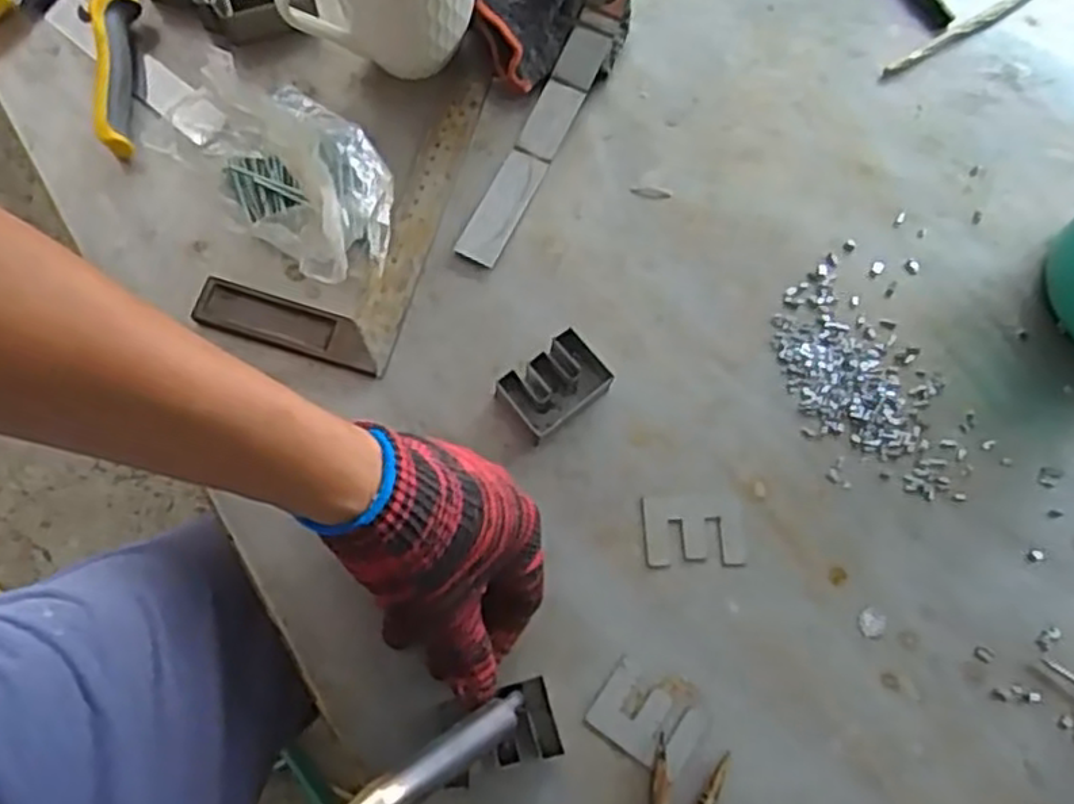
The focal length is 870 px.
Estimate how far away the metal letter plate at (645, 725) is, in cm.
44.4
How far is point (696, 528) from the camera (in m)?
0.47
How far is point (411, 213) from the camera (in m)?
0.52
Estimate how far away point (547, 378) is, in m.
0.47
